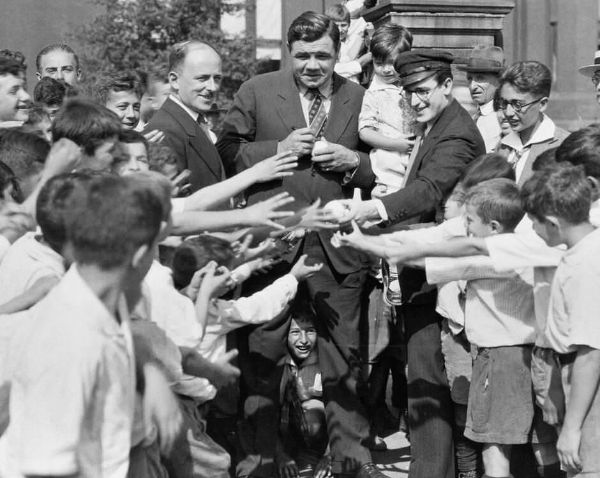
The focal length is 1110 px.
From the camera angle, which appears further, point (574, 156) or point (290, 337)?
point (290, 337)

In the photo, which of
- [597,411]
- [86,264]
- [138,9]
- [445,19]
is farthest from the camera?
[138,9]

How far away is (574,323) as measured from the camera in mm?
4068

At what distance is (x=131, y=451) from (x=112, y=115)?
5.68 feet

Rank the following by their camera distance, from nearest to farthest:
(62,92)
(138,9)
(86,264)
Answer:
(86,264)
(62,92)
(138,9)

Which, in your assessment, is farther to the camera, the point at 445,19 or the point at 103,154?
the point at 445,19

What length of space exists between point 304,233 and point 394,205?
1.77ft

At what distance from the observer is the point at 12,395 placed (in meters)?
2.80

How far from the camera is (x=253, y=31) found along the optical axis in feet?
82.1

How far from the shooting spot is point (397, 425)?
6.80 metres

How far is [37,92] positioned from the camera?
22.1 ft

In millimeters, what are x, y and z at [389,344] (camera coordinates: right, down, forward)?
(515, 612, 6452)

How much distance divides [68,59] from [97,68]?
15.2 meters

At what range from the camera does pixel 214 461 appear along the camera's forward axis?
4011 millimetres

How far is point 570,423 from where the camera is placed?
4107 millimetres

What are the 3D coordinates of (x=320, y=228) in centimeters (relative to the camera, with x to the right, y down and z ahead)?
(9, -4, 472)

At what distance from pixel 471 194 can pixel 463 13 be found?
5.69 metres

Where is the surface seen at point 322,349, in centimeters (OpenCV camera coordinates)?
(11, 55, 561)

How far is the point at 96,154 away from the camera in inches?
172

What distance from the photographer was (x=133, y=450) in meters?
3.17

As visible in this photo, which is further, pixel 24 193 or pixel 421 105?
pixel 421 105

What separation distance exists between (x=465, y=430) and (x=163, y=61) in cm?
1803

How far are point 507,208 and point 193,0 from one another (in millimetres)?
18701
